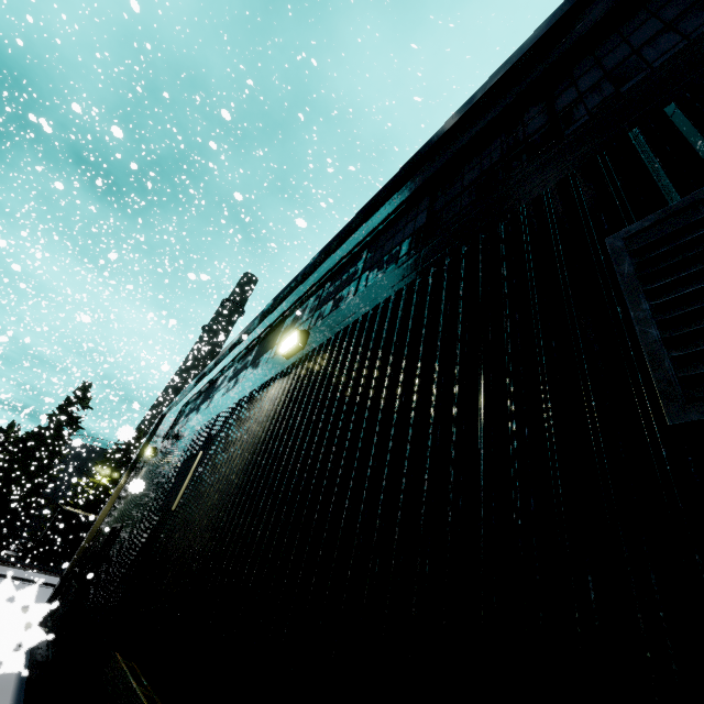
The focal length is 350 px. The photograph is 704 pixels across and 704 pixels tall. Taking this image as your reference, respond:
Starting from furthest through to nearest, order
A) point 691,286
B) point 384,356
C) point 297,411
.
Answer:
point 297,411, point 384,356, point 691,286

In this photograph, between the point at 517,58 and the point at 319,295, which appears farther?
the point at 319,295

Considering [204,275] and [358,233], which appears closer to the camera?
[204,275]

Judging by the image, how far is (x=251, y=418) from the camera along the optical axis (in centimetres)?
491

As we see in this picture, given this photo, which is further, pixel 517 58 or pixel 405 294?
pixel 517 58

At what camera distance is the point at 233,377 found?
835 cm

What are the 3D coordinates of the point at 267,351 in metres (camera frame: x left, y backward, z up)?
(1.67, -7.00, 0.01)

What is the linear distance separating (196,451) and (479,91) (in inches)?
277

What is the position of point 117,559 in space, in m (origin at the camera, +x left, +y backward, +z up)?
(4.71, -7.06, -4.16)

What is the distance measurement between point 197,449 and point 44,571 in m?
36.4

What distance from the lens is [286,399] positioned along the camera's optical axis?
4.18 m

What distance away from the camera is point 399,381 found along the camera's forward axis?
2.52 m

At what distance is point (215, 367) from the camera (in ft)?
35.3

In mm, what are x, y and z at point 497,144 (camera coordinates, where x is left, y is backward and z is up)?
(-1526, -3686, 2171)

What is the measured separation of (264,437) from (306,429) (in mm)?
1014

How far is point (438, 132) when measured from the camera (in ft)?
15.0

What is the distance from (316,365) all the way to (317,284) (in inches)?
106

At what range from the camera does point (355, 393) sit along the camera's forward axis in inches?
115

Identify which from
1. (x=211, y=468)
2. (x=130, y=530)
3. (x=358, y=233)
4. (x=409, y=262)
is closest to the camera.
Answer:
(x=409, y=262)

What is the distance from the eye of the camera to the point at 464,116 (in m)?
4.29

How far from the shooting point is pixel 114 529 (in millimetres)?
9609

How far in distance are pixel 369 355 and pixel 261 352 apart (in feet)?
15.7

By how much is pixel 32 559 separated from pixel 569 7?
165 feet
